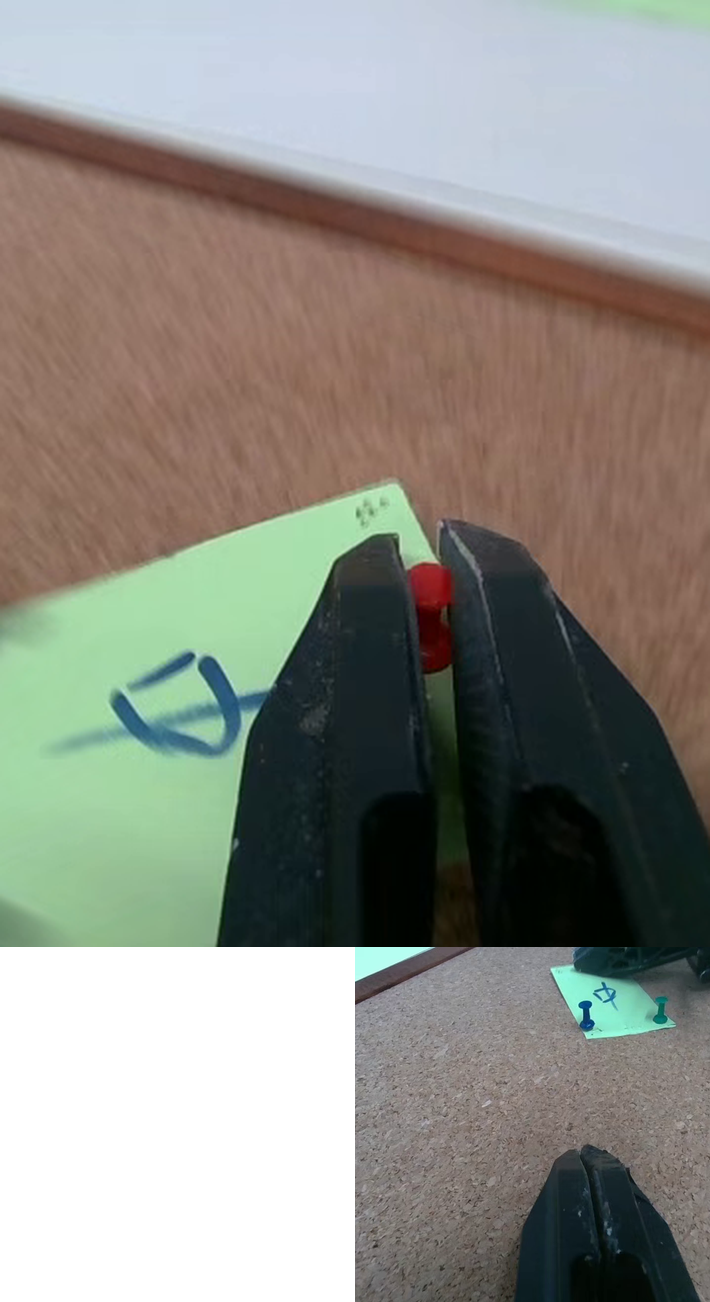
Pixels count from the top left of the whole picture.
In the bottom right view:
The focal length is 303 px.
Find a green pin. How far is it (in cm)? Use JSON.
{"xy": [660, 1009], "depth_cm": 16.2}
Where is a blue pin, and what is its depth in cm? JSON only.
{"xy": [585, 1015], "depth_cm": 15.4}
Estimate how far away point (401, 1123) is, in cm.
11.5
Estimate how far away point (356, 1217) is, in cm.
9.2
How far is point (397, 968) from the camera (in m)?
0.192
